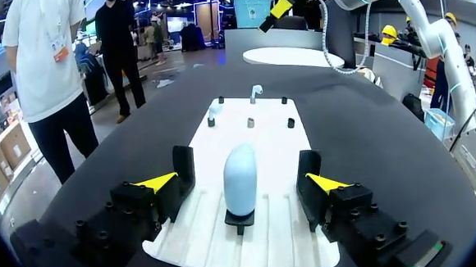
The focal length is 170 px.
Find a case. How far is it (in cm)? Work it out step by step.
Position in the image: (240, 178)
Edge pixels: (223, 179), (257, 179)
Span in the image = 257 − 223 = 34 px
Actual span ≈ 2.2 cm
Distance = focal length × actual span / span in the image = 170 × 2.2 / 34 = 11.0 cm
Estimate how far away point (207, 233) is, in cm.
10.7
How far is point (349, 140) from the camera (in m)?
0.213
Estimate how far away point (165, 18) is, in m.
5.141
